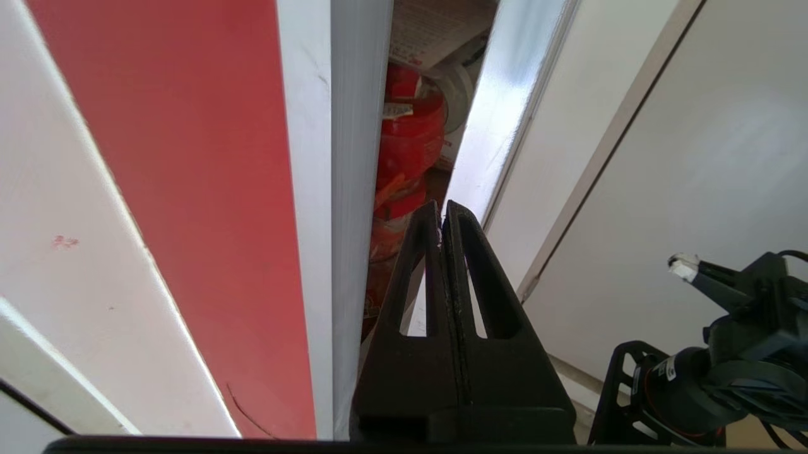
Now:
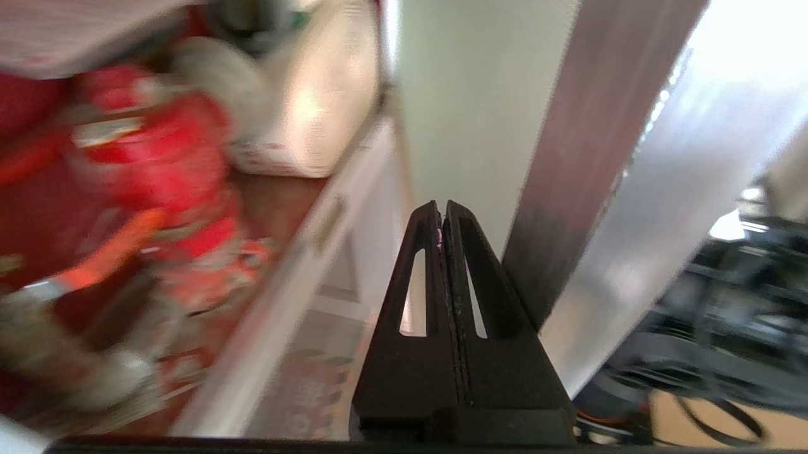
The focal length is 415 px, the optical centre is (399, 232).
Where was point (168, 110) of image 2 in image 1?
[429, 104]
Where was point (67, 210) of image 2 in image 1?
hidden
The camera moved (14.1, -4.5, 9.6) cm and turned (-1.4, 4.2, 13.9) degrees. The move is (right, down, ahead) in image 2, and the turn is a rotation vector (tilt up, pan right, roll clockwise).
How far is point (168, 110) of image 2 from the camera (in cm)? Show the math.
Same point in image 1: (429, 104)
Lens distortion: small
Without the rotation = (429, 104) rotated by (1.4, -4.2, -13.9) degrees = (366, 93)
Disparity in x = 366 - 168 = 198 px
Pixels from centre = 366 - 399 = -33 px
Depth = (focal length * move right - pixels from centre * move ahead) / disparity = (415 * 14.1 - (-33) * 9.6) / 198 = (5851.5 - (-316.8)) / 198 = 6168.3 / 198 = 31.2 cm
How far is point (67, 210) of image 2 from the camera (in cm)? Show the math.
Same point in image 1: hidden, so can't triangulate
Depth by eye: about 33.9 cm
